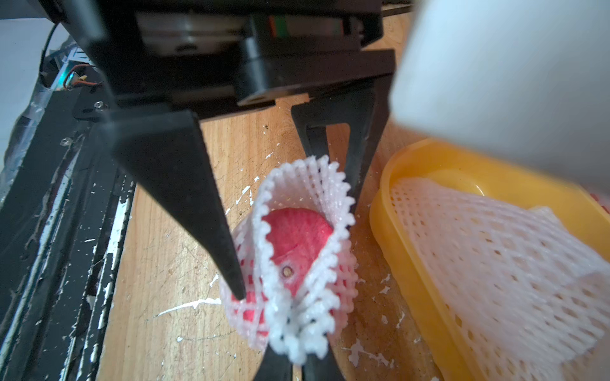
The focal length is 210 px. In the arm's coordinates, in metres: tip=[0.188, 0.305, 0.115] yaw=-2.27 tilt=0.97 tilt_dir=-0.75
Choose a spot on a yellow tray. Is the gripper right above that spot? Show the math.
Yellow tray: at (532, 192)
Where the gripper would land: (299, 307)
Error right in the image ≈ 0.212 m
Error up in the image ≈ 0.087 m
Image right, in the arm's axes = (cos(yaw), sin(yaw)) = (cos(-2.27), sin(-2.27)) = (-0.644, -0.765)
Image up, in the arm's axes = (-sin(yaw), cos(yaw)) = (0.765, -0.644)
Move = error right × image right + error up × image up = 0.212 × (-0.644, -0.765) + 0.087 × (0.765, -0.644) = (-0.070, -0.218) m
Goal = tip + move = (0.188, 0.305) + (-0.070, -0.218) = (0.118, 0.087) m
Distance to move = √((-0.070)² + (-0.218)²) = 0.229 m
Lined up (within 0.02 m)? 0.229 ≥ 0.02, so no
